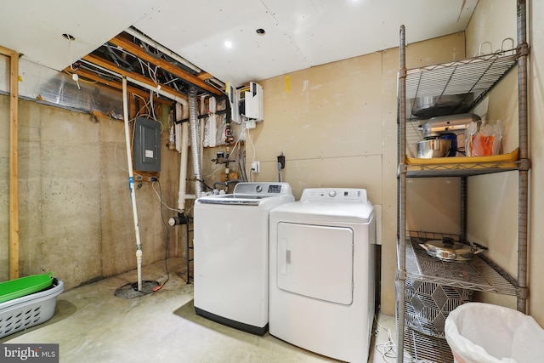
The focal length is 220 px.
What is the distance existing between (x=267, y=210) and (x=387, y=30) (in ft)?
5.55

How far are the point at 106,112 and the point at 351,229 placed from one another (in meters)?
3.07

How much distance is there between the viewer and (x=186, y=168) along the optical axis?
10.5ft

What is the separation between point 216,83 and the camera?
9.30ft

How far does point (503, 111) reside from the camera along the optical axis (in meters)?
1.20

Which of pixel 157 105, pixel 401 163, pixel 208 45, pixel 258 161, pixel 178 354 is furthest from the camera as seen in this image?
pixel 157 105

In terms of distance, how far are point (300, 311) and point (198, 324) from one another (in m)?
0.91

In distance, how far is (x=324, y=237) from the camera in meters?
1.46

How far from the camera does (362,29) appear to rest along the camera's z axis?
5.76 feet

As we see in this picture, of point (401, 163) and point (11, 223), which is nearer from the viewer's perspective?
point (401, 163)

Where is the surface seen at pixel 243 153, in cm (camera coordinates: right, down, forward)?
(-36, -36, 287)

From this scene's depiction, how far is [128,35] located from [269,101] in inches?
55.7

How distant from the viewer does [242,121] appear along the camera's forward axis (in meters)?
2.73

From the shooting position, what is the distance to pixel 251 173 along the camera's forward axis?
2.71 metres

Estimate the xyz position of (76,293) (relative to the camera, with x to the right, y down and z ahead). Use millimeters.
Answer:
(-2042, 1169, 2334)

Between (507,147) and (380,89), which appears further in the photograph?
(380,89)

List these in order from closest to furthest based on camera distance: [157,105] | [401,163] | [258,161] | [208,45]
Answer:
[401,163] < [208,45] < [258,161] < [157,105]

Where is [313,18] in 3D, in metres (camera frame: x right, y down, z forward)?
(0.30, -1.20, 1.65)

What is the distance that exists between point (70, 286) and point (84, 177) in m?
1.19

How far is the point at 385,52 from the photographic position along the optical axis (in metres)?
2.01

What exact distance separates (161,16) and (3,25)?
1189mm

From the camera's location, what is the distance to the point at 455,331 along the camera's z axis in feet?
2.73

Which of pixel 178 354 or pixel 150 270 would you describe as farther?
pixel 150 270
